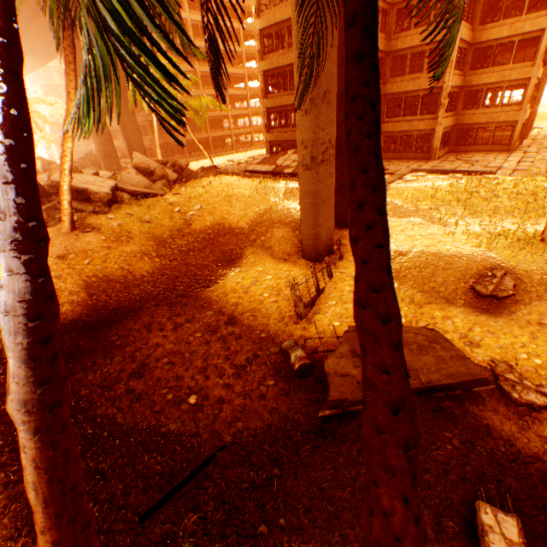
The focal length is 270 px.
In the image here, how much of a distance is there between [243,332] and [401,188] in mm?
14813

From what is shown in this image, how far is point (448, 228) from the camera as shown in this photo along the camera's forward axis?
1276 cm

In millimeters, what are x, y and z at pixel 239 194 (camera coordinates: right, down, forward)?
(-2197, -5144, 17797)

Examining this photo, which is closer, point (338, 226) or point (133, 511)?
point (133, 511)

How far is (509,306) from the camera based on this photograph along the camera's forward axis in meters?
8.82

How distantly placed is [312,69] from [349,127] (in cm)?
302

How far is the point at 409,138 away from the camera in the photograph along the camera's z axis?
33188mm

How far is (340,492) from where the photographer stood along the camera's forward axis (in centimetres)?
426

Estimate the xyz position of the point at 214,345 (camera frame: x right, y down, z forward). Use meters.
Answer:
(-1.87, 2.31, 8.73)

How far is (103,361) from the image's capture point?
8.12m

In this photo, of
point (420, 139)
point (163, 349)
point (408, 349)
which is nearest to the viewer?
point (408, 349)

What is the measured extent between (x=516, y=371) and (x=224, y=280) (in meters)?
10.5

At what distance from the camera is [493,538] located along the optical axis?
3432 mm

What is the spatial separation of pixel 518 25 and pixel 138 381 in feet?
113

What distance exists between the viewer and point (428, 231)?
503 inches

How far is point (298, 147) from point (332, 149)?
1476 mm

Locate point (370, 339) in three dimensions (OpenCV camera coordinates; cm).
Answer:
(80, 55, 225)

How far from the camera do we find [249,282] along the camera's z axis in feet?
40.3

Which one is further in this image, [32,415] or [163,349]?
[163,349]

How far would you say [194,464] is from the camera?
5281 mm

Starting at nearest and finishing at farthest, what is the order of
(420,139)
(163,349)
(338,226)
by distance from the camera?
(163,349)
(338,226)
(420,139)

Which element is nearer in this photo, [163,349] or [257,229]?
[163,349]

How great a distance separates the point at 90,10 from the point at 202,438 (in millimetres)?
6670
